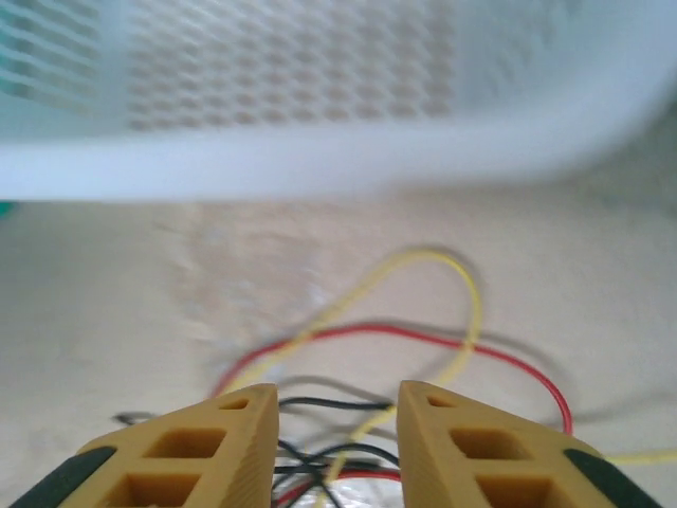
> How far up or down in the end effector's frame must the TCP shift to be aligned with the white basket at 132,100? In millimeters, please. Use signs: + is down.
-45
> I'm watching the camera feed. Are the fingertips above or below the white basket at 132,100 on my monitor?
below
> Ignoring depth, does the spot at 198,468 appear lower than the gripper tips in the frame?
yes
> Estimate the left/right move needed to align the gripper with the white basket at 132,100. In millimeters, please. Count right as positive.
-111
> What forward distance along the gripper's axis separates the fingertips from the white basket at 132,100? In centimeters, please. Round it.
16
